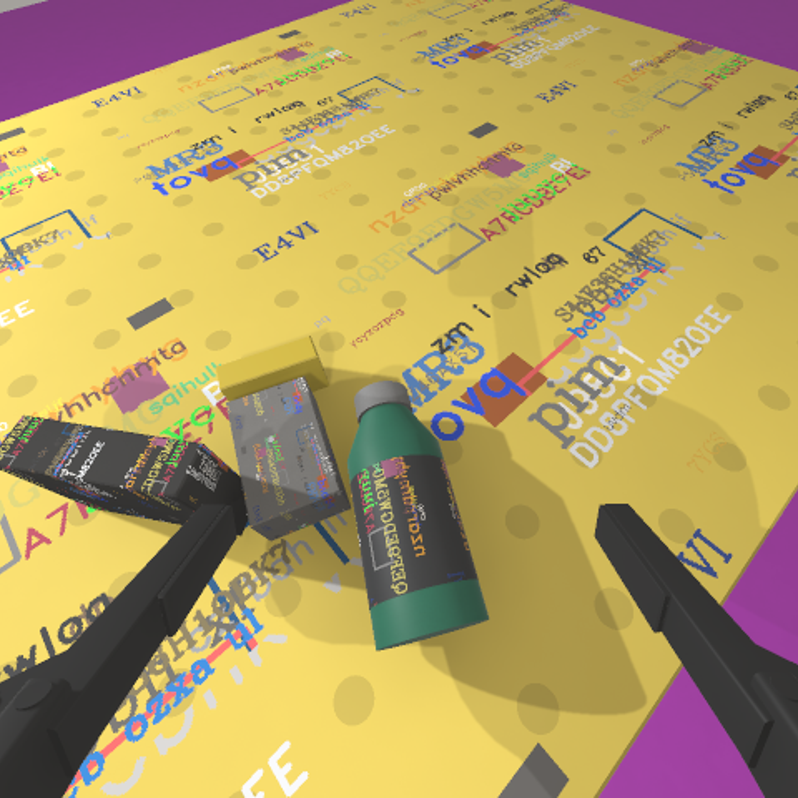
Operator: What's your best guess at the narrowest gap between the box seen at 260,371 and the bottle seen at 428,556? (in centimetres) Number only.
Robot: 3.4
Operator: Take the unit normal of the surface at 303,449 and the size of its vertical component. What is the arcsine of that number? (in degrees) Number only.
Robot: 90
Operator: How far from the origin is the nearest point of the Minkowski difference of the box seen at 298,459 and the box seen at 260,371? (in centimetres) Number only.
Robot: 0.7
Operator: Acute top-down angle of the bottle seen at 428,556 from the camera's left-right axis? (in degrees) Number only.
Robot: 78
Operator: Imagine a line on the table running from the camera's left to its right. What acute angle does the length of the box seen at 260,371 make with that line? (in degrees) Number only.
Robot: 21
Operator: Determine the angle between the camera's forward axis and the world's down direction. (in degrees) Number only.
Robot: 32
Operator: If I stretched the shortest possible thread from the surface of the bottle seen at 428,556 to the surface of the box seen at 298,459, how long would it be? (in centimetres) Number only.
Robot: 0.4
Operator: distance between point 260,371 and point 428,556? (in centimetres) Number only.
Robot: 13.9
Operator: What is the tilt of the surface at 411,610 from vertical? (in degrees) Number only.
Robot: 75
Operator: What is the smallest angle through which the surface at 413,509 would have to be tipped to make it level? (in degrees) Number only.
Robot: 7
